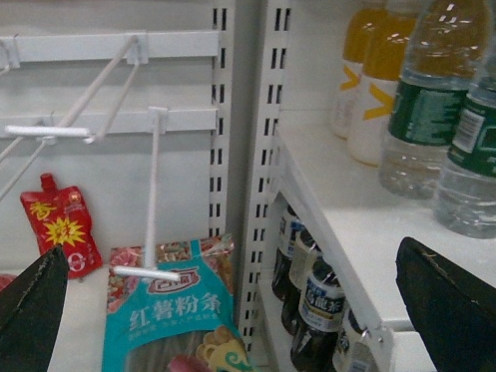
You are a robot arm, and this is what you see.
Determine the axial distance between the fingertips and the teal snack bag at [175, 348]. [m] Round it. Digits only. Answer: 0.23
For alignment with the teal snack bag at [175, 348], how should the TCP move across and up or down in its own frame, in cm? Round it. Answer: left: 3, down: 35
